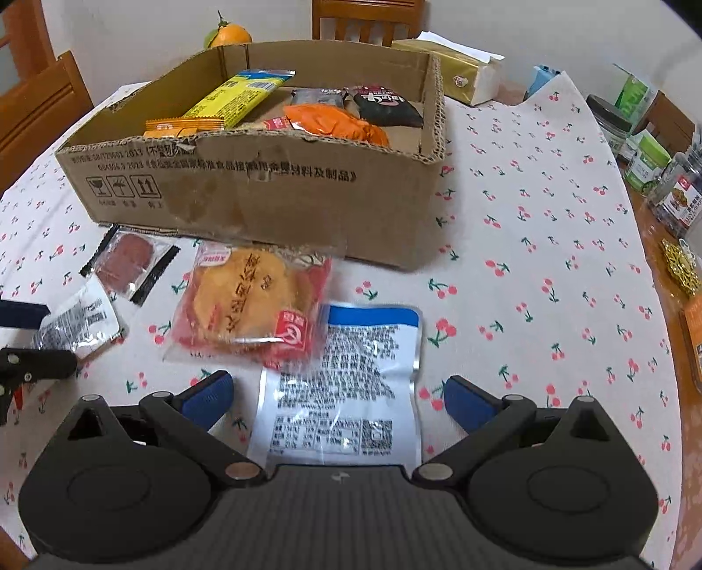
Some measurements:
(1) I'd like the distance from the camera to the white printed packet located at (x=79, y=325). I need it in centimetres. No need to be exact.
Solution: It's about 15 centimetres away.
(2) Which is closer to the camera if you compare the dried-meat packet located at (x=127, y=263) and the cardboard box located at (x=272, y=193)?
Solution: the cardboard box
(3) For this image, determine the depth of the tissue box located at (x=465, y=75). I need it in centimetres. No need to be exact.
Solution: It's about 30 centimetres away.
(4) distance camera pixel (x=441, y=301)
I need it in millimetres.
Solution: That's 177 millimetres.
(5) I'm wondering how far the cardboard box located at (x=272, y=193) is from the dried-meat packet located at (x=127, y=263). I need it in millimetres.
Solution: That's roughly 113 millimetres.
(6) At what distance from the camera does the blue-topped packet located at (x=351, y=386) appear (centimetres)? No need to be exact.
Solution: Approximately 14 centimetres.
